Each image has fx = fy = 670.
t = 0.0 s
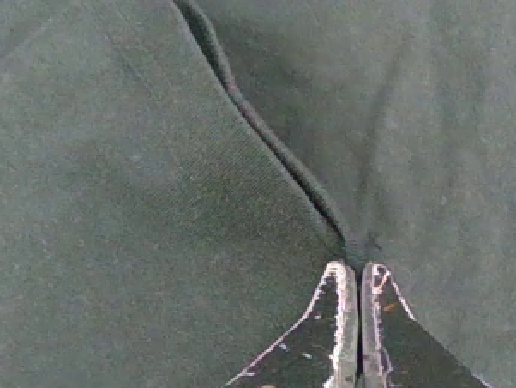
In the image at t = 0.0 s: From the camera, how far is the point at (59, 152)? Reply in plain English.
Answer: The point at (59, 152) has a depth from the camera of 205 mm.
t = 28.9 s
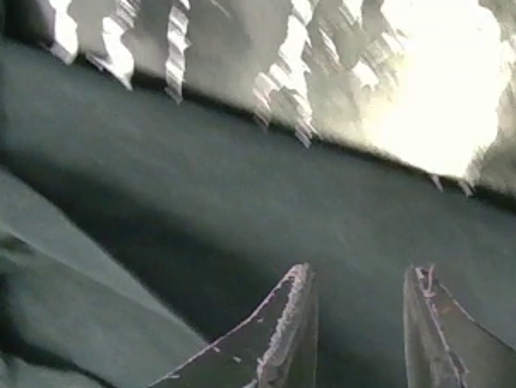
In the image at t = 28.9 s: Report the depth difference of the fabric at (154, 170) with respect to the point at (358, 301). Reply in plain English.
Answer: The distance from the camera to the fabric at (154, 170) minus the distance to the point at (358, 301) comes out to 33 mm.
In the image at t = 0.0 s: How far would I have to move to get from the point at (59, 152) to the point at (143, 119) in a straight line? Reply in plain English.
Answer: From the point at (59, 152) to the point at (143, 119) it is 26 mm.
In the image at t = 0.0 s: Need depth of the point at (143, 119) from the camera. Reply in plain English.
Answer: The distance from the camera to the point at (143, 119) comes out to 202 mm.
